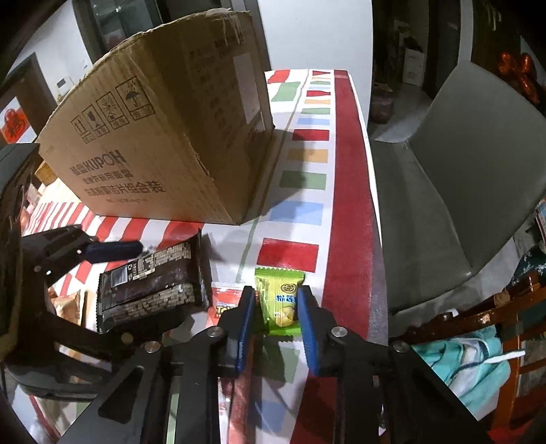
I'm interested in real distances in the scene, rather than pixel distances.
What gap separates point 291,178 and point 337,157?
0.179ft

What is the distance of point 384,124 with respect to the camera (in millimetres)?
1430

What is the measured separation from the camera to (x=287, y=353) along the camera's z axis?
11.3cm

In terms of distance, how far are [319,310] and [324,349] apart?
0.080 ft

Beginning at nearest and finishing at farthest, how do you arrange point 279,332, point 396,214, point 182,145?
point 182,145
point 279,332
point 396,214

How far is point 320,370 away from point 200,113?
0.416 feet

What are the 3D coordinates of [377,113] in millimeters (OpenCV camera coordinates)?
(820, -985, 1355)

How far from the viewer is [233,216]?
15.6 centimetres

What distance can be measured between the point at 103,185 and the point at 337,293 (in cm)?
21.5

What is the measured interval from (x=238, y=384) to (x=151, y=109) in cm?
14.9

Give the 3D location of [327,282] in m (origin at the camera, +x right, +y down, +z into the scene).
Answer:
(0.034, 0.031, 0.133)

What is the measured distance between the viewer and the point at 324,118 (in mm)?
239

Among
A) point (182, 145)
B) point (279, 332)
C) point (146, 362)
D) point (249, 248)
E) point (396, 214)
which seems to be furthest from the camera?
point (396, 214)

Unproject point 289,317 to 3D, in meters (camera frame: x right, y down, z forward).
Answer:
(0.008, 0.047, 0.115)

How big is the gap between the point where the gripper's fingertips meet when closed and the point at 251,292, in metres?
0.024

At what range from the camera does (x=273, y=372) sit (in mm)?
108

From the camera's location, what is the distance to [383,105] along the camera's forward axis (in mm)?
1282

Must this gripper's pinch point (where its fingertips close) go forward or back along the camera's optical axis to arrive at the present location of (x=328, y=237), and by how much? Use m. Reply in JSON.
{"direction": "forward", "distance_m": 0.021}

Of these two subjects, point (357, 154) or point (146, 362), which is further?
point (357, 154)

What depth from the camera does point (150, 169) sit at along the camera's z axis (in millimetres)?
116

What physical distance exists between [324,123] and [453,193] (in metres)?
0.402

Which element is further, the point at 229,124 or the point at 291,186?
the point at 291,186

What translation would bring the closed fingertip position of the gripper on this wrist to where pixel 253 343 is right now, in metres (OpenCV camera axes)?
(-0.015, 0.031, -0.011)

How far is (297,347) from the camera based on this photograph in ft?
0.376

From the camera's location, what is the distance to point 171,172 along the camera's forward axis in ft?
0.382

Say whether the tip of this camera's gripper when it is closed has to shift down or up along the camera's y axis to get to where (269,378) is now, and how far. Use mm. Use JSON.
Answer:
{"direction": "down", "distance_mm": 50}
